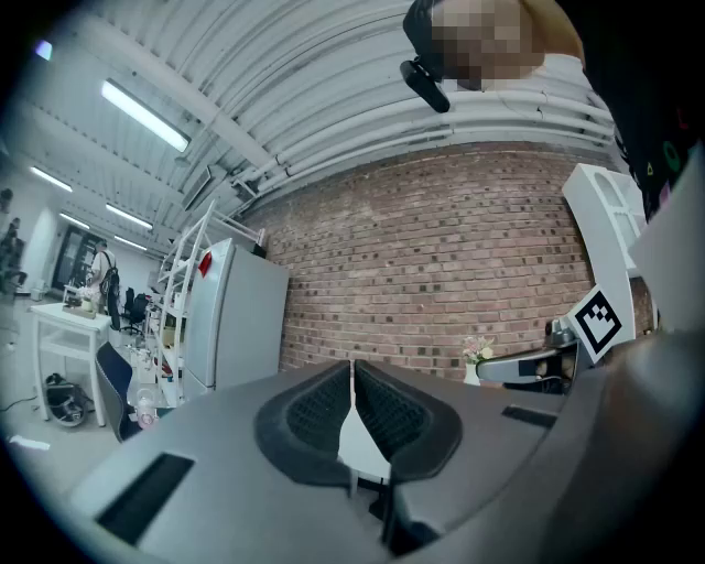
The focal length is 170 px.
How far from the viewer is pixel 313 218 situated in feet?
5.004

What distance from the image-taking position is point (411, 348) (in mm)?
898

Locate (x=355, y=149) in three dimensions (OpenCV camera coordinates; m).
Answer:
(0.044, -1.214, 1.302)

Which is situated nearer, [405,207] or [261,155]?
[405,207]

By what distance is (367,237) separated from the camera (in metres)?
1.217

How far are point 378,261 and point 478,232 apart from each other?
2.269ft

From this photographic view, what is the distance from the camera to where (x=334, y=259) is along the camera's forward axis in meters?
1.291

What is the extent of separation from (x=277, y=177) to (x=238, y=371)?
6.158ft

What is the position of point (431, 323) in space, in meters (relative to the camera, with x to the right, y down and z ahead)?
(0.466, 0.246, 0.891)

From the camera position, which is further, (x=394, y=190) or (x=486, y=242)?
(x=394, y=190)

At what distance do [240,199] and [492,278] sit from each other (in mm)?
2887

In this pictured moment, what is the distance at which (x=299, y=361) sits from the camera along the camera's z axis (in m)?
1.180

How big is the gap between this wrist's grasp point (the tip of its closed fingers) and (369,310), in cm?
97.3

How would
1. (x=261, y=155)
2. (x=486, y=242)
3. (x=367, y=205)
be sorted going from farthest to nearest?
(x=261, y=155), (x=367, y=205), (x=486, y=242)

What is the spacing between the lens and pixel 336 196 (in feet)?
4.867

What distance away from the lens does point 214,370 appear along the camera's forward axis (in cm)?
71.6

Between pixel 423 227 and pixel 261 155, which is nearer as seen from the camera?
pixel 423 227

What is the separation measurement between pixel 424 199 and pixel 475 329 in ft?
3.083

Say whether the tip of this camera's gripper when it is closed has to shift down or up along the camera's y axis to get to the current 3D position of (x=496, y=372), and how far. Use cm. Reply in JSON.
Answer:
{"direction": "down", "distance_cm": 6.4}

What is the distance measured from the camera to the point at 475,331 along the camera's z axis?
776mm

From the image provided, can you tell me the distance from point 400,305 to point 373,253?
0.407 m

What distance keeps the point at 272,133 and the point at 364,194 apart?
133.9 centimetres

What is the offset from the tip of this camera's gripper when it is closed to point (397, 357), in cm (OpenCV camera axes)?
(26.8, 40.2, 80.7)

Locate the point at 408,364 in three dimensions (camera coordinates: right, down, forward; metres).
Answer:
(0.334, 0.484, 0.880)

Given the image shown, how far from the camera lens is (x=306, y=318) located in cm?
125.2

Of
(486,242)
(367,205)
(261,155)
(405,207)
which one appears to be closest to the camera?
(486,242)

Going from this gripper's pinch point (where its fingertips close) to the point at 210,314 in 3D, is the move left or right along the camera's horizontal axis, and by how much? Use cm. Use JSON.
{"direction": "left", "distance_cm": 79.0}
